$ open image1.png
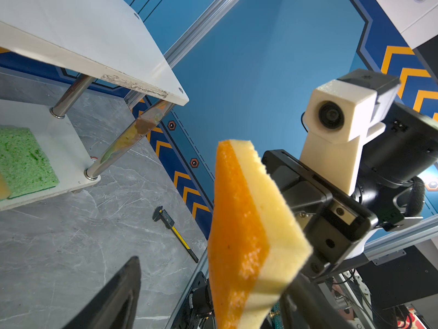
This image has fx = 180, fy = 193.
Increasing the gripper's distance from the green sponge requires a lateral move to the right.
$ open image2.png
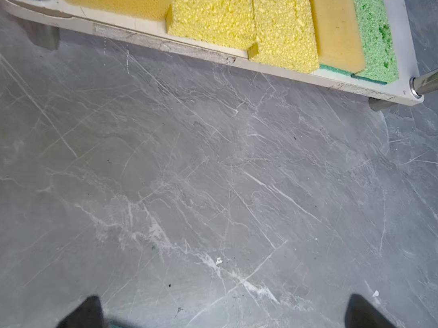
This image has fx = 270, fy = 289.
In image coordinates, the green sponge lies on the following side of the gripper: right.
